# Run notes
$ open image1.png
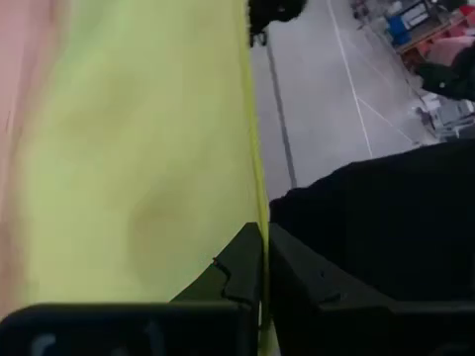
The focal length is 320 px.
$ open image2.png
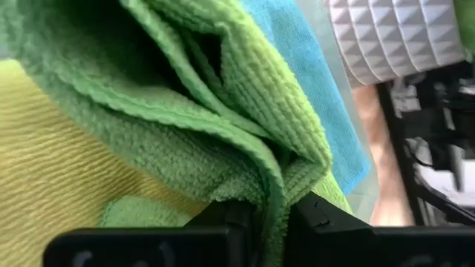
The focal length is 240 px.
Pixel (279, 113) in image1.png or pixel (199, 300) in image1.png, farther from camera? Pixel (279, 113) in image1.png.
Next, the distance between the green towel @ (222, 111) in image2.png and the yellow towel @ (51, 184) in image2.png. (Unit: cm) Approx. 7cm.
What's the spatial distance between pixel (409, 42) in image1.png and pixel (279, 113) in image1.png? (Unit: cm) Approx. 373cm.
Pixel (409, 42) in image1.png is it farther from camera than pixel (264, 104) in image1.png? Yes.
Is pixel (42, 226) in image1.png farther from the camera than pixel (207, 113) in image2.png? Yes.
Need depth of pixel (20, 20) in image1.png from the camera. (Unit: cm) Approx. 36cm.
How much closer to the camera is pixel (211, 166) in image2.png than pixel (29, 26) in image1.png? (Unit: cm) 29cm.
